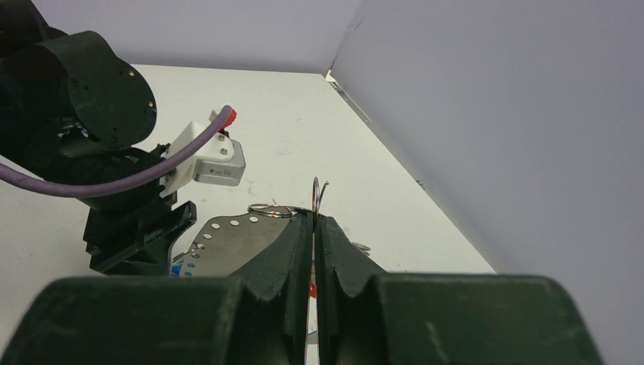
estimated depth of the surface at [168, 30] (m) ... 0.650
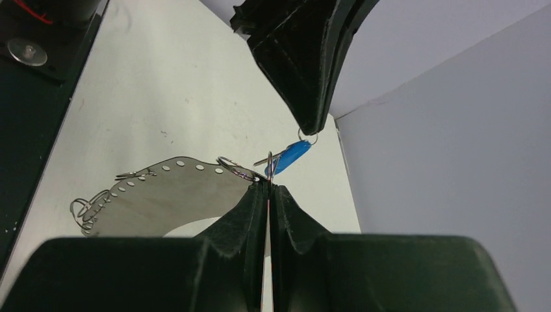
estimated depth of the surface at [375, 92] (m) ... 0.901
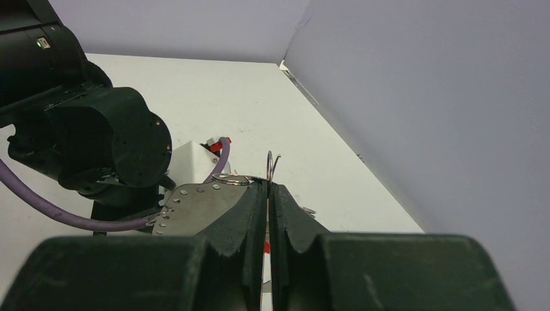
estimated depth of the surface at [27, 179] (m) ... 0.377
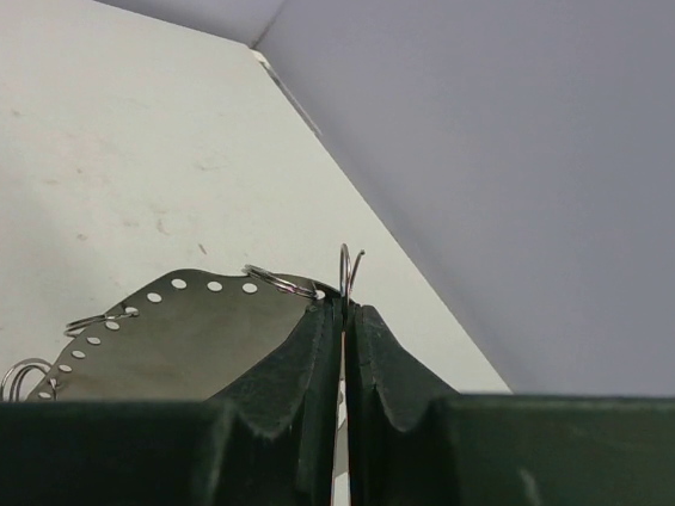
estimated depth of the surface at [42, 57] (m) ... 0.517
